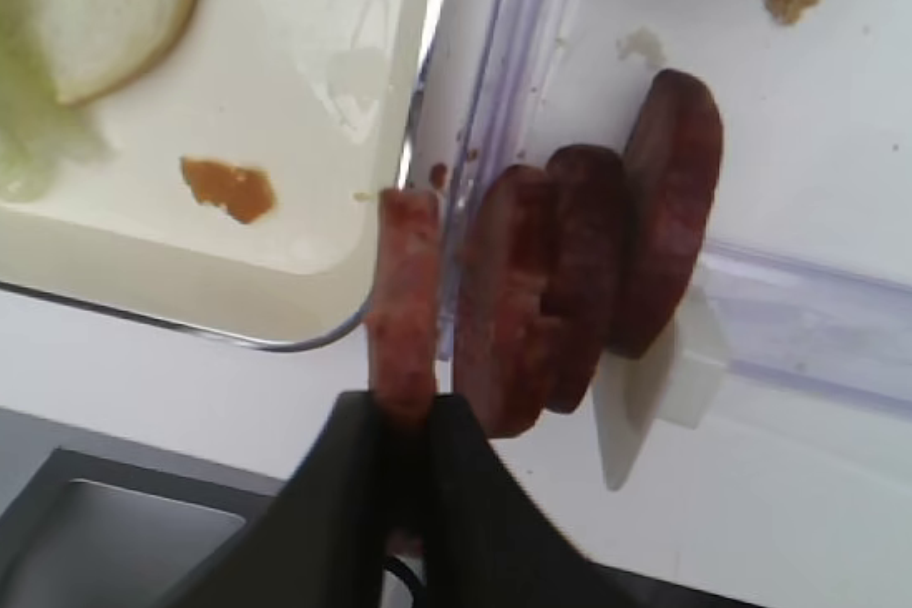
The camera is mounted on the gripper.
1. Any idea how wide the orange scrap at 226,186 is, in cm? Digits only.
1.2
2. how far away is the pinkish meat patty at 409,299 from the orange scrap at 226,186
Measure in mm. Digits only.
109
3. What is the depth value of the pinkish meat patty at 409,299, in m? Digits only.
0.116
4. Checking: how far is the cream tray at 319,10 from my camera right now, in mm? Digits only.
192
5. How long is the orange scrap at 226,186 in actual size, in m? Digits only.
0.025
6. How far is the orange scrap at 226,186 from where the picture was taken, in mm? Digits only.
212
